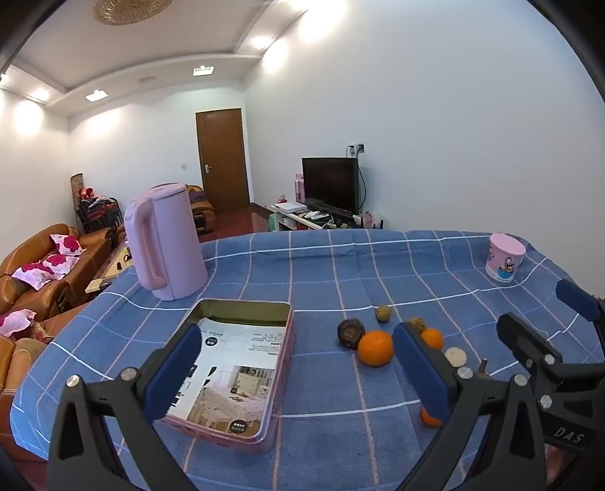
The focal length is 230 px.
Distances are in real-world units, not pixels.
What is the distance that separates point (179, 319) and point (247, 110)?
444.1cm

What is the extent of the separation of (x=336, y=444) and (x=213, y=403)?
143 mm

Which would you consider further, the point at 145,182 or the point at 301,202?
the point at 145,182

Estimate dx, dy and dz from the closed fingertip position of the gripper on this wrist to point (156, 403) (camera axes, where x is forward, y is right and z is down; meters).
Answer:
(-0.071, -0.050, 0.018)

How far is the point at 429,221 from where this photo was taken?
1.273m

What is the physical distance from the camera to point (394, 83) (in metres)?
1.107

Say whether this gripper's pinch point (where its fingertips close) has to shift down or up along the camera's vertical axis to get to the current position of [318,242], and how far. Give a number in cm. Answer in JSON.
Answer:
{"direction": "up", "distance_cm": 7.0}

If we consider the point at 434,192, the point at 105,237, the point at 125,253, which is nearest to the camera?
the point at 434,192

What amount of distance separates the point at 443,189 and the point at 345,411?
1346 millimetres

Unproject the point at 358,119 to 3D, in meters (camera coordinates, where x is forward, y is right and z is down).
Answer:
(1.534, 0.493, -1.092)

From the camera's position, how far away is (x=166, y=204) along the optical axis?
359 mm

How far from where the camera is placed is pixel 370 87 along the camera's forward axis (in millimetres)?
1296

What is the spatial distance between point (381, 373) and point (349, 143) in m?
1.877

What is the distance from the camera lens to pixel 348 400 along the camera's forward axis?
216 millimetres

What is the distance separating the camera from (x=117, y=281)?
1.413ft

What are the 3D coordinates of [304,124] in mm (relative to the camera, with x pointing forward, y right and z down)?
(2200, 99, -1448)

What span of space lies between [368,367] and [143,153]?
4461mm

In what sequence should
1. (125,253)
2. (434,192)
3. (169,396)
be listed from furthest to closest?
(125,253), (434,192), (169,396)

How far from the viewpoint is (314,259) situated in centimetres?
49.0

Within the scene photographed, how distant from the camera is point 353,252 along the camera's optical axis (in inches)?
19.15

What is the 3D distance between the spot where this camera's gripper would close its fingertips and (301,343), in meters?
0.195

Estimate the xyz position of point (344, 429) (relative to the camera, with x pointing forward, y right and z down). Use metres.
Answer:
(0.183, 0.049, 0.173)

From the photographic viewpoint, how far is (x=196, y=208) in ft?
9.965

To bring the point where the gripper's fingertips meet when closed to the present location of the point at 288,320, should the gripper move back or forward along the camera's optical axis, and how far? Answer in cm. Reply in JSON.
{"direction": "forward", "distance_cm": 15.4}

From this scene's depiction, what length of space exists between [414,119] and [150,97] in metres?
4.284

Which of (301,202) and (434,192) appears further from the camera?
(301,202)

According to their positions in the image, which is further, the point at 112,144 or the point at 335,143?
the point at 112,144
